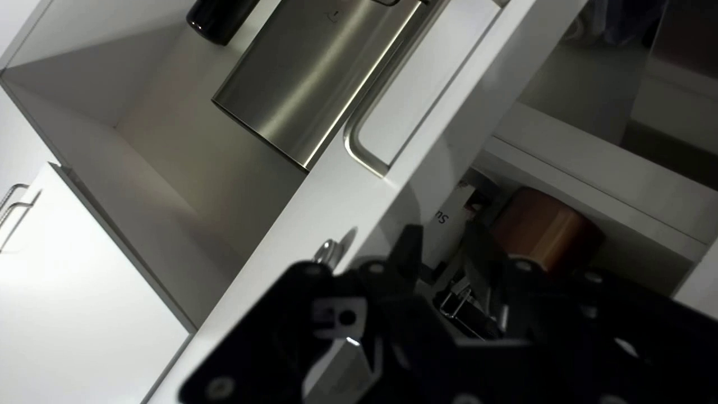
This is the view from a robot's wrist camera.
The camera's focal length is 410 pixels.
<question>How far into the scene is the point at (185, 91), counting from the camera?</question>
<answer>Estimated at 124.3 cm.</answer>
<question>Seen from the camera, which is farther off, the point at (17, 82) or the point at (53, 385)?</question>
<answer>That's the point at (17, 82).</answer>
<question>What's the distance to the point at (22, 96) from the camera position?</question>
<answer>That's 97.4 cm.</answer>
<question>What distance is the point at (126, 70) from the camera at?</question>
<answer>126.6 cm from the camera.</answer>
